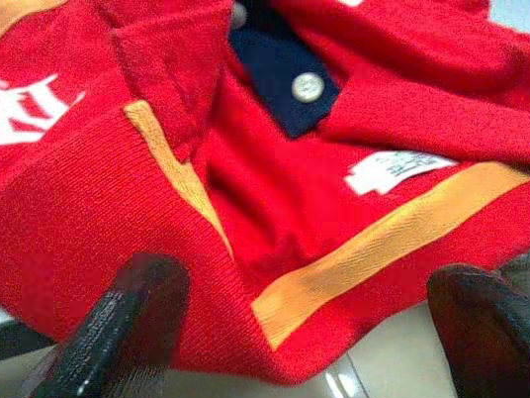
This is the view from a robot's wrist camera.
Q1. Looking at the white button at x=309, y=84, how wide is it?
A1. 1.5 centimeters

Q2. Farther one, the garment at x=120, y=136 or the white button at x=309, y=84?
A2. the white button

